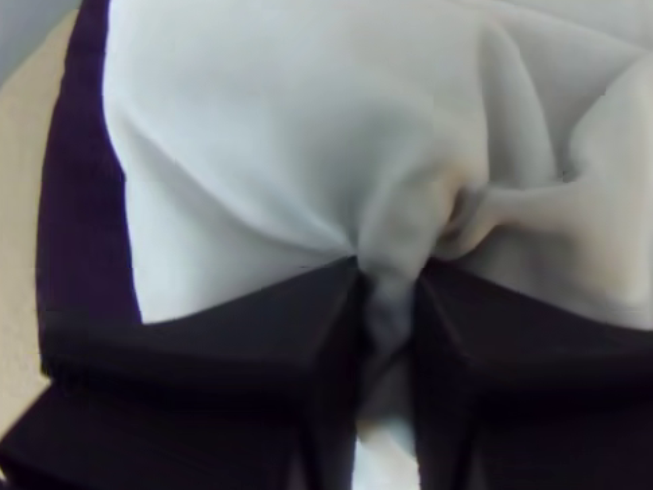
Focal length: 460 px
Which of these is closer to the viewer: pixel <31, 222> or pixel <276, 224>?
pixel <276, 224>
Pixel <38, 129> vs pixel <265, 189>, which is nearer the lens?
pixel <265, 189>
Estimate the distance between the camera and pixel <296, 80>. (Unit: millimetres) Just the number.
94
distance from camera to pixel <268, 127>? (Unit: millimetres) Just the number.
97
Say how far pixel <265, 189> is from pixel <38, 129>. (Unit: millimetres) Just the number.
151
Work out how far pixel <276, 224> is from pixel <46, 67>. (Unit: millimetres) Just the number.
163
distance camera pixel <46, 67>
(Unit: millimetres) Just the number.
179
